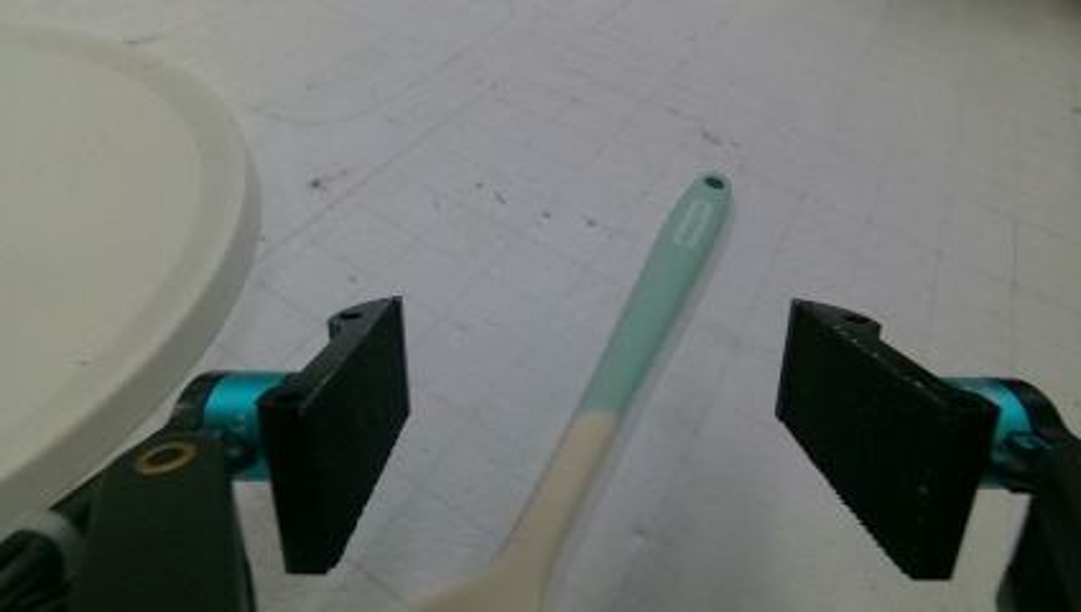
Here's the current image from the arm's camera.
Looking at the picture, what's the actual width of the green handle?
1.5 centimeters
What's the distance from my viewpoint to the green handle?
a: 36.4 centimeters b: 24.9 centimeters c: 17.1 centimeters d: 11.7 centimeters
c
